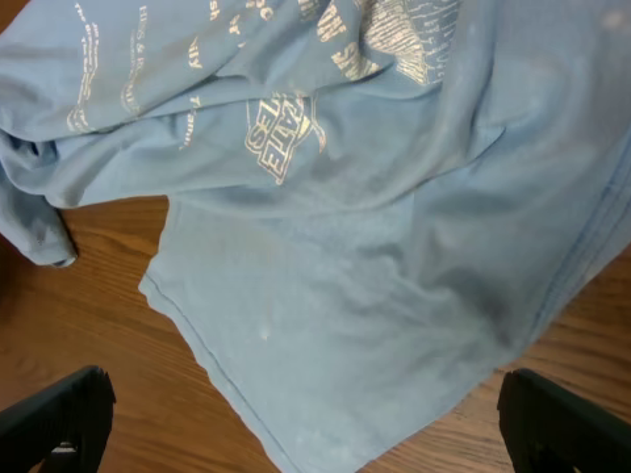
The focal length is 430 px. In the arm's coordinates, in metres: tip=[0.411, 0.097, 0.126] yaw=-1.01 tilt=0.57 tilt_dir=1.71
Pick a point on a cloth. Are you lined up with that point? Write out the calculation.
Cloth: at (412, 155)
Going straight down, the gripper lands at: (444, 259)
Gap right in the image ≈ -0.017 m
Gap up in the image ≈ 0.048 m
Image right, in the arm's axes = (cos(yaw), sin(yaw)) = (cos(-1.01), sin(-1.01)) = (0.532, -0.847)
Image up, in the arm's axes = (-sin(yaw), cos(yaw)) = (0.847, 0.532)
Move = gap right * image right + gap up * image up = -0.017 * (0.532, -0.847) + 0.048 * (0.847, 0.532) = (0.032, 0.040) m
New position = tip + move = (0.411, 0.097) + (0.032, 0.040) = (0.443, 0.137) m
Distance to move = sqrt(0.032^2 + 0.040^2) = 0.051 m
Lined up (within 0.02 m)? 0.051 >= 0.02, so no
